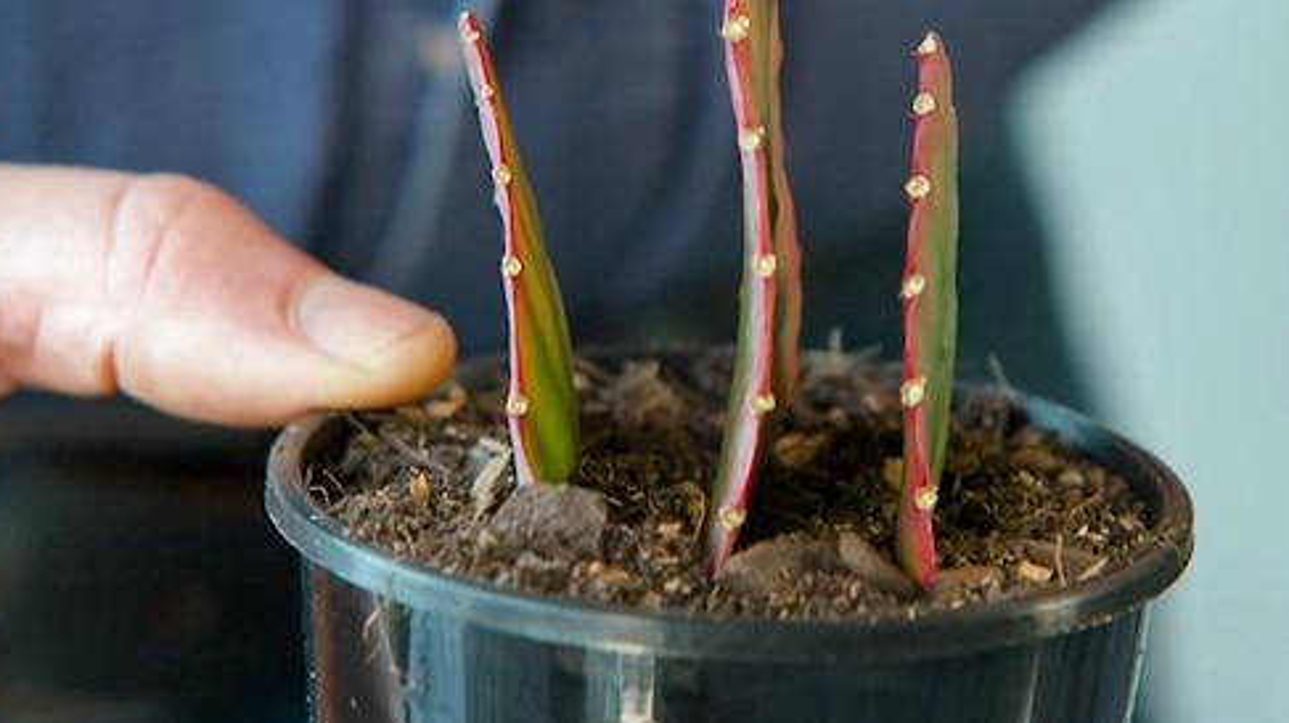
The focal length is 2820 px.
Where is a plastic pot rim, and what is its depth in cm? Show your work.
Location: (750, 631)
Opposite edges: (305, 560), (1179, 576)
Size in the image = sqrt((1179 - 305)^2 + (576 - 560)^2) = 874 px
Real size: about 11.9 cm
Distance = focal length * real size / size in the image = 2820 * 11.9 / 874 = 38.4 cm
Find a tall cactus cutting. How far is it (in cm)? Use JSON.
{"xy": [758, 199], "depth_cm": 39.3}
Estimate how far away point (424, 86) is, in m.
0.565
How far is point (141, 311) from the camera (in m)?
0.501
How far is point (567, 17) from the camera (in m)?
0.574
